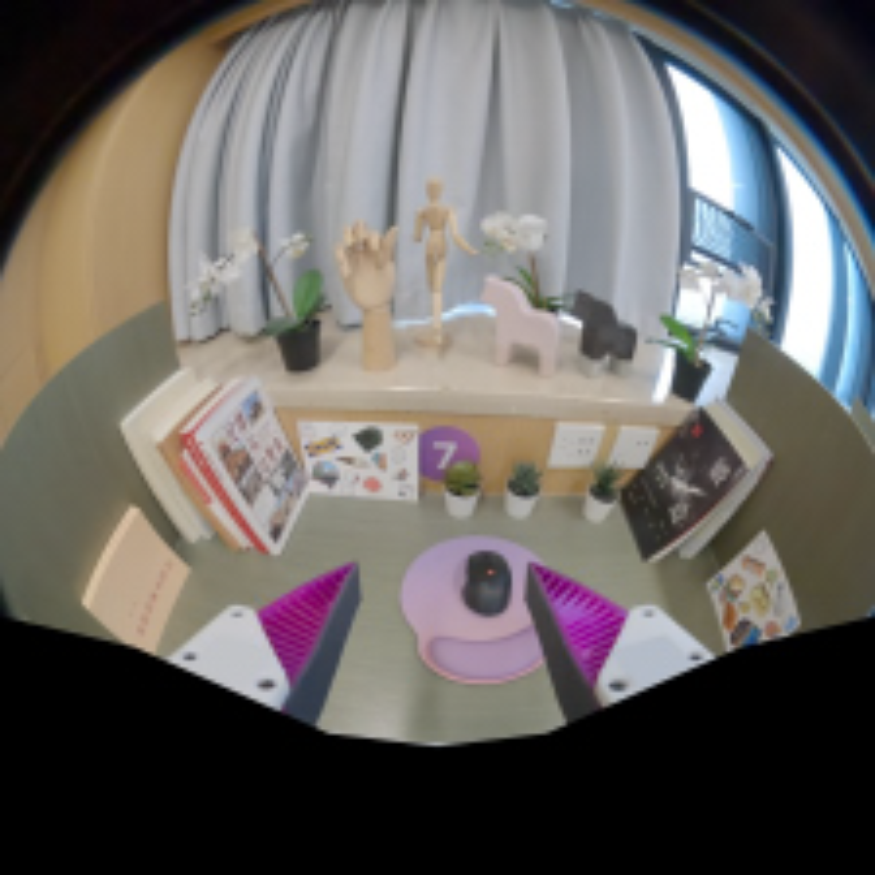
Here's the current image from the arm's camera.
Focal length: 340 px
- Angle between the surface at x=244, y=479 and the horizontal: 78 deg
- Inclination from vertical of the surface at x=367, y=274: 11 deg
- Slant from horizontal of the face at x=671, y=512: 65 deg
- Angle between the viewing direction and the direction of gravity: 54 deg
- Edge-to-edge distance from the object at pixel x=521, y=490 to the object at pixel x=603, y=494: 8.3 cm
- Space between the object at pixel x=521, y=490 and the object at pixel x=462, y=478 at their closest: 4.3 cm
